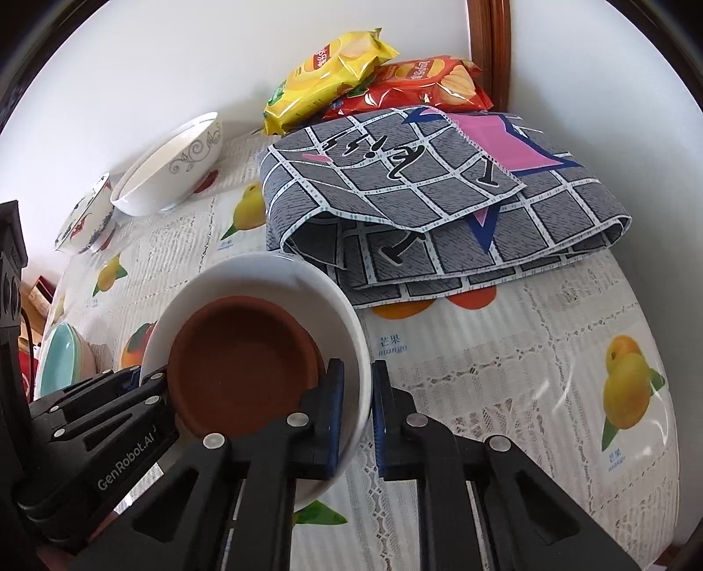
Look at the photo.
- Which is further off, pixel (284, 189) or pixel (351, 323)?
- pixel (284, 189)
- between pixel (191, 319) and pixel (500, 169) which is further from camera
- pixel (500, 169)
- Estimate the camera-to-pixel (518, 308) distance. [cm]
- around 14.9 cm
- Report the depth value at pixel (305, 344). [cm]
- around 11.3 cm
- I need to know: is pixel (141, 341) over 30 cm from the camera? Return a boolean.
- false
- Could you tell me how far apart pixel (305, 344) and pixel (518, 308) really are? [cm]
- around 12.9 cm
